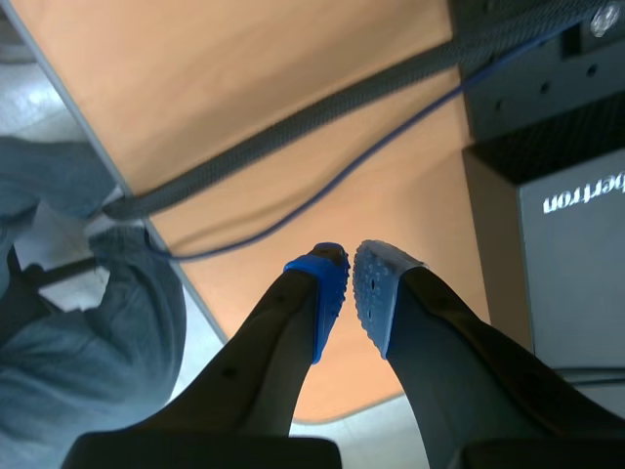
- how about the surface at x=432, y=311, is it farther than 40 millimeters from the camera
Answer yes or no.
- Yes
- how far away is the surface at x=379, y=374 from the camera in this shot
Roughly is fine.
- Around 378 millimeters.
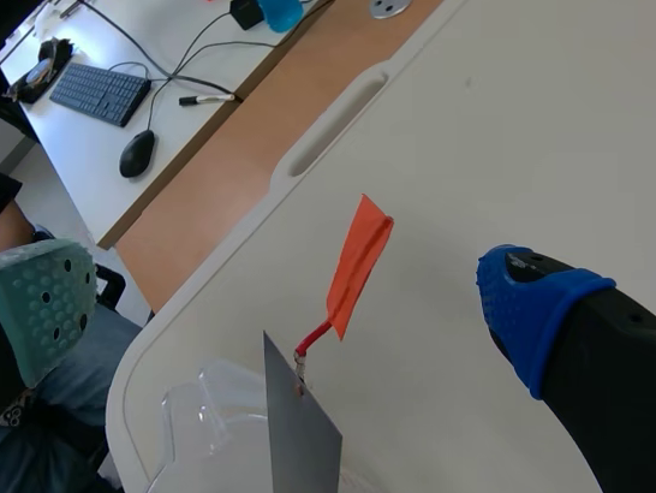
- how about the mouse at pixel x=137, y=153, is it farther than 300 millimeters from the camera
Answer yes or no.
- Yes
- how far away is the keyboard at pixel x=99, y=93 from the camera in this shot
Roughly is fine.
- Around 1040 millimeters.
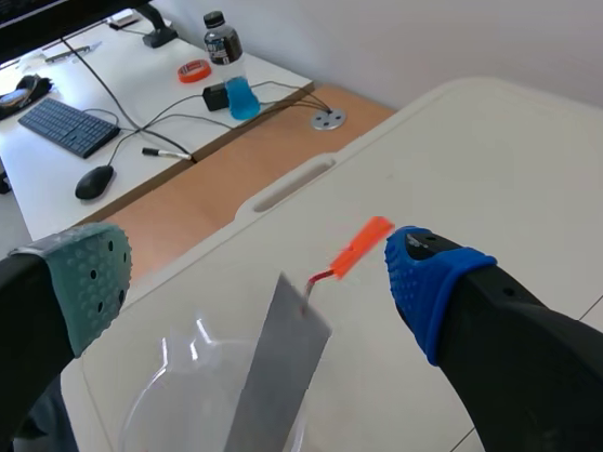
- how about the metal plate at pixel x=270, y=390, is it farther than 450 millimeters from the camera
Answer yes or no.
- No
- how far away is the surface at x=89, y=401 from the camera in this shot
Roughly is fine.
- Around 312 millimeters.
